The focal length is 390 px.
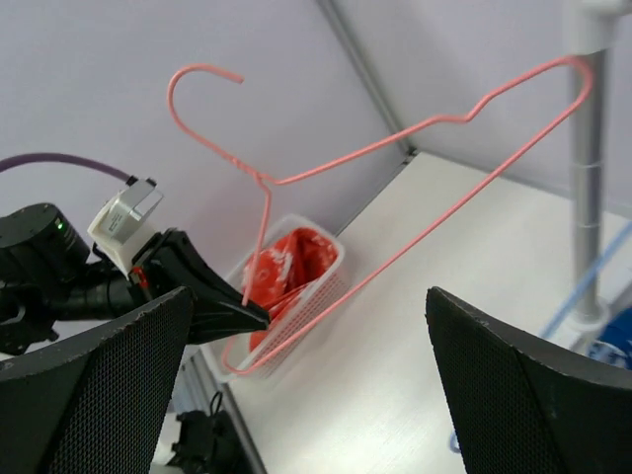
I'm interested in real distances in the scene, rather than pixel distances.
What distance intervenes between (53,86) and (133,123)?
0.129 metres

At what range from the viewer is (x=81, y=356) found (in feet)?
0.267

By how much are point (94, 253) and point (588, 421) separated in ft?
1.225

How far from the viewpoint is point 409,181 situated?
91.4 cm

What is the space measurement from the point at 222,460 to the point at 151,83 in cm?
67.8

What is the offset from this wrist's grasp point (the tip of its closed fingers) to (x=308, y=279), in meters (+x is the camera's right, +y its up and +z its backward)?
(-0.012, -0.062, -0.658)

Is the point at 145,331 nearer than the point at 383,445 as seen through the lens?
Yes

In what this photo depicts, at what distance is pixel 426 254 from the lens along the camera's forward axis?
75.8cm

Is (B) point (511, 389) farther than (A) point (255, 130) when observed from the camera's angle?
No

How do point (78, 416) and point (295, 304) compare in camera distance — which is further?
point (295, 304)

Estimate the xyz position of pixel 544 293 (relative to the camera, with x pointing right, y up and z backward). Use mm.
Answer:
(350, -82, -587)

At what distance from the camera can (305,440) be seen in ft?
2.162

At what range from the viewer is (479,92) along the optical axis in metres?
0.659

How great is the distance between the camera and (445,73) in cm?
68.8

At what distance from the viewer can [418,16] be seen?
630 millimetres

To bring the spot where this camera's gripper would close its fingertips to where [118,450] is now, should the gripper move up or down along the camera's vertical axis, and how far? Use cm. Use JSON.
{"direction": "down", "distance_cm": 3.1}

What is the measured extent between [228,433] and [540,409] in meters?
0.768

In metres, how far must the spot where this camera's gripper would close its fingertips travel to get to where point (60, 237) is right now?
0.276

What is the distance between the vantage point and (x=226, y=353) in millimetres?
818

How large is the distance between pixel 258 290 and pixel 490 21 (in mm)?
621

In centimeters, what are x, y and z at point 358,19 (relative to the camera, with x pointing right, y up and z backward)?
(8.5, 43.7, -75.9)

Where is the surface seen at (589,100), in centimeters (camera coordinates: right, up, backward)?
(18.1, 9.3, -25.3)

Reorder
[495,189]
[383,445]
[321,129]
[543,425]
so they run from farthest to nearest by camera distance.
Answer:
[321,129]
[495,189]
[383,445]
[543,425]

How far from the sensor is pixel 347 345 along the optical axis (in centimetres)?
73.2

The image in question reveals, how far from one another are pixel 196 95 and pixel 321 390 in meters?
0.599

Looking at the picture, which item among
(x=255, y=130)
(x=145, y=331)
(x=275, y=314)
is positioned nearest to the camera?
(x=145, y=331)

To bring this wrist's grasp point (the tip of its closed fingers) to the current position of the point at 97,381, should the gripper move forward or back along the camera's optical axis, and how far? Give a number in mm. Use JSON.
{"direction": "back", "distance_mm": 65}
